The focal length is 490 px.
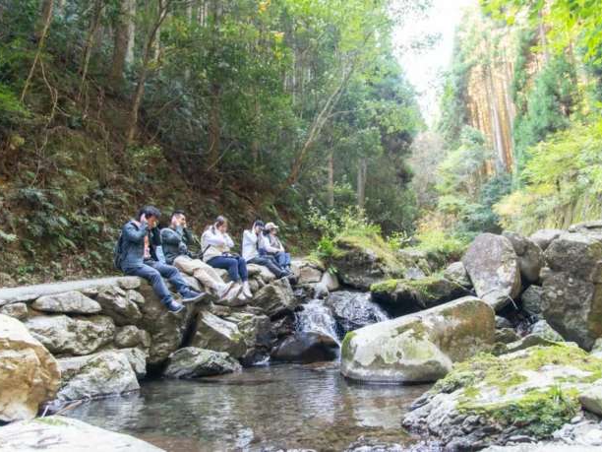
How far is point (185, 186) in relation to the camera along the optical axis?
14.6 meters

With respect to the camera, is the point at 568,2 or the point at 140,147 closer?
the point at 568,2

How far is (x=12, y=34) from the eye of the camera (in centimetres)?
1028

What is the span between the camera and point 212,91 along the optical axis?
13261 millimetres

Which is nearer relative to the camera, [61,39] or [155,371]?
[155,371]

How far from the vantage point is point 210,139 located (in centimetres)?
1529

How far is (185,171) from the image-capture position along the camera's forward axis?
49.4 ft

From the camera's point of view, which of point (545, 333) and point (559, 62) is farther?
point (559, 62)

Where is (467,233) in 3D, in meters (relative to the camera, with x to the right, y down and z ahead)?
(8.88, 0.42, 25.95)

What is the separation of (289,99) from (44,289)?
924 cm

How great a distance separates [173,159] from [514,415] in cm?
1308

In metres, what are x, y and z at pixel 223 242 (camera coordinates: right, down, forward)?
(-1.52, 0.33, 9.70)

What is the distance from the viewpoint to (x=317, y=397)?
5.83 meters

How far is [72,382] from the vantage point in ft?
19.7

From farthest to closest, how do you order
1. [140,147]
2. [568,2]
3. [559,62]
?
[559,62] → [140,147] → [568,2]

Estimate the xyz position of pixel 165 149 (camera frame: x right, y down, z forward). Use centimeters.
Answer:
(-408, -232, 1491)

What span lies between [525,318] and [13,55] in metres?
11.4

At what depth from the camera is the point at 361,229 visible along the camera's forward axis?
15.5 m

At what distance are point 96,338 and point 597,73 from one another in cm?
1742

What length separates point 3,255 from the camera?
331 inches

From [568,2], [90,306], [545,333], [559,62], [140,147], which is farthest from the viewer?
[559,62]

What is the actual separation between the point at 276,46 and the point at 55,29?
544 centimetres

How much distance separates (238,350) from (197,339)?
2.39ft
